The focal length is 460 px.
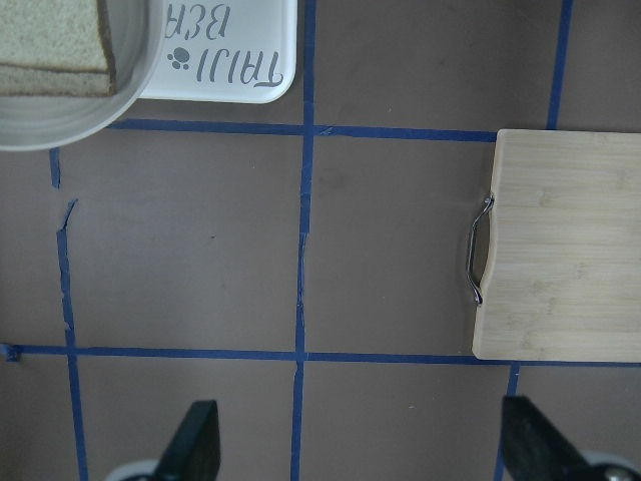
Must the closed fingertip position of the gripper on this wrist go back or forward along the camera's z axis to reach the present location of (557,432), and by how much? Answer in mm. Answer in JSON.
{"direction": "back", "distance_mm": 38}

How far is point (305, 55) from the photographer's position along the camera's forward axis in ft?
1.426

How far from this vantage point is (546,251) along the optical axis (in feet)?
1.531

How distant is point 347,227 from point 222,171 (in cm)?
13.6

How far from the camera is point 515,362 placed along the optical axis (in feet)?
1.672

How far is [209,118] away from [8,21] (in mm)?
196

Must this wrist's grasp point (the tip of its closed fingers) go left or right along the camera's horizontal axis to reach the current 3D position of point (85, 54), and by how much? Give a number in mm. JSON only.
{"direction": "left", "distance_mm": 155}

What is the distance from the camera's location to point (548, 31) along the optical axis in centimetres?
43.4

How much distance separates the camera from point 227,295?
1.597ft

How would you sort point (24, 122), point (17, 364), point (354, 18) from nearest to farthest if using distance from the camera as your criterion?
point (24, 122) → point (354, 18) → point (17, 364)

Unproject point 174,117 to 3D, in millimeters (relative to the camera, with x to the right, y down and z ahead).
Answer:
(-146, -115, 445)

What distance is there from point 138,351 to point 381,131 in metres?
0.344

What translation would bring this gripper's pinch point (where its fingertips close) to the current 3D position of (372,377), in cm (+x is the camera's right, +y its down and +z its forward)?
(4.0, 9.5, 35.2)

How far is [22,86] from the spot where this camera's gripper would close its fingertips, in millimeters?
276

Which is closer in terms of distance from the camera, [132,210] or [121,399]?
[132,210]

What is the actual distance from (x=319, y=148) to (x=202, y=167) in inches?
4.60

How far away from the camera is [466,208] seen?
0.471 metres

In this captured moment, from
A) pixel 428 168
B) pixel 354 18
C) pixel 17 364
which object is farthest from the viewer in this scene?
pixel 17 364

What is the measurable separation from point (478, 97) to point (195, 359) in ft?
1.302

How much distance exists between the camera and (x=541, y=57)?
439mm

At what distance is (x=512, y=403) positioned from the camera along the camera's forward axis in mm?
139

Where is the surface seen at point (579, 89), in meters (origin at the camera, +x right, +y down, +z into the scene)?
(0.245, -0.143, 0.446)

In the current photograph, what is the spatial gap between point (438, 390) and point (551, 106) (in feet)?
1.049

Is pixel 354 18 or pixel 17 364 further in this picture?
pixel 17 364

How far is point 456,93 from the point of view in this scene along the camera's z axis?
0.445 m

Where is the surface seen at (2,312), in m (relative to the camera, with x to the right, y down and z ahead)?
(-0.339, 0.078, 0.481)
